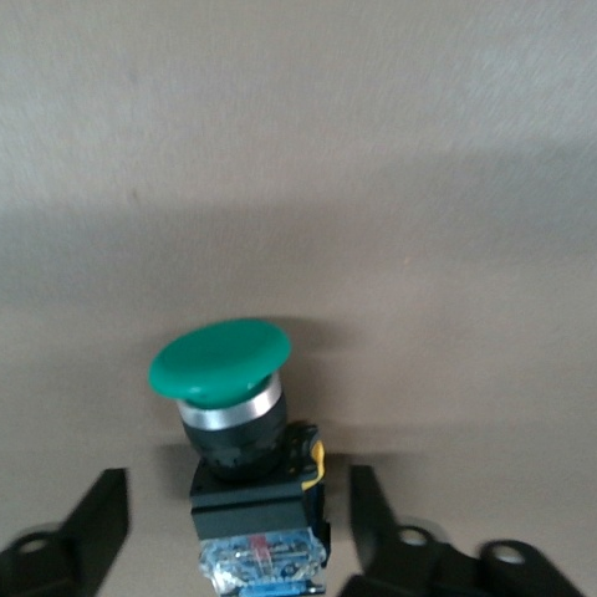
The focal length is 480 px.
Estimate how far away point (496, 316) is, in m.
0.14
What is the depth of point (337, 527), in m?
0.16
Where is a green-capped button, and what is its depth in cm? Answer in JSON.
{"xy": [218, 366], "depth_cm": 12.3}
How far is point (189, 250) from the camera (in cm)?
14.2
